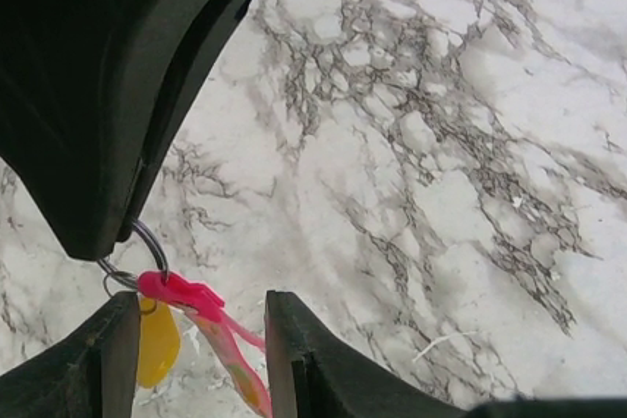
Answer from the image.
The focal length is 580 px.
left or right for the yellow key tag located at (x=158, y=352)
left
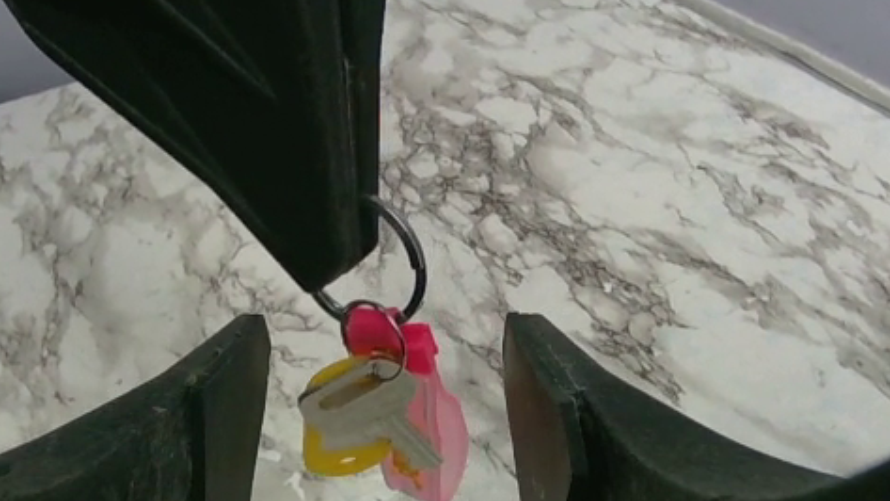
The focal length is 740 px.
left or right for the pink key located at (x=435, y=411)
right
